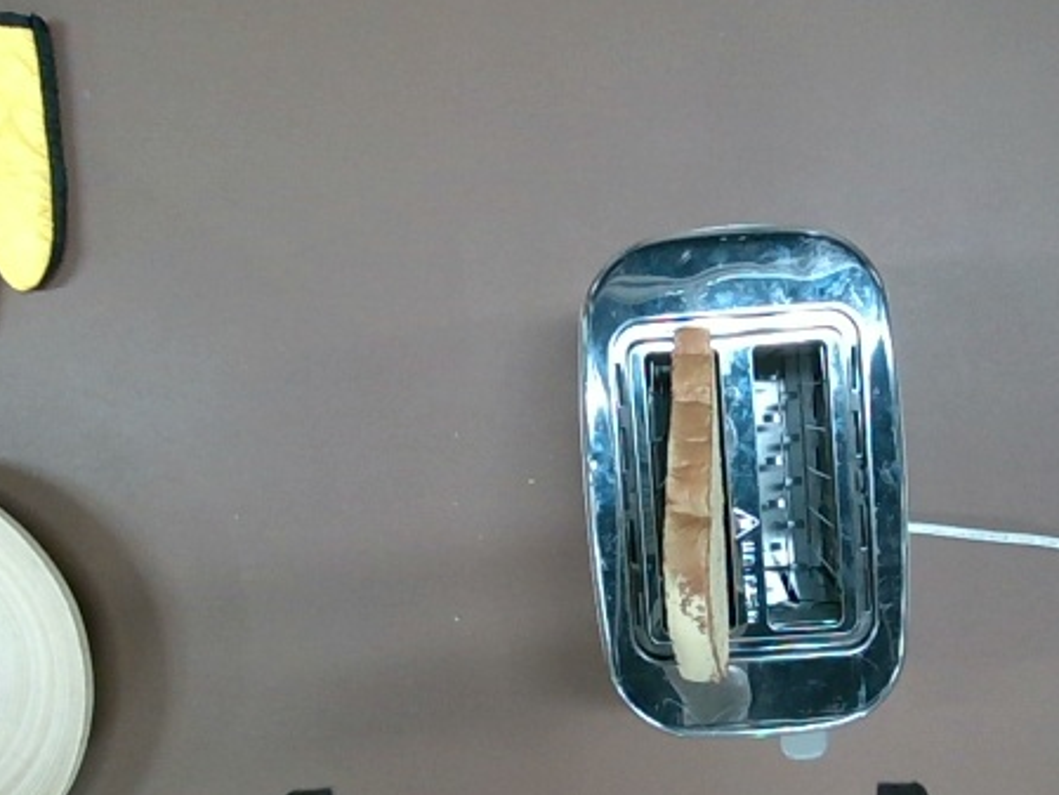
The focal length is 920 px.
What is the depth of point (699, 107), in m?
0.601
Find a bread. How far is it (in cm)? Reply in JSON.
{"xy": [696, 595], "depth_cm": 35.7}
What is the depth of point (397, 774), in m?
0.645
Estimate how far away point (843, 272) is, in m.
0.429
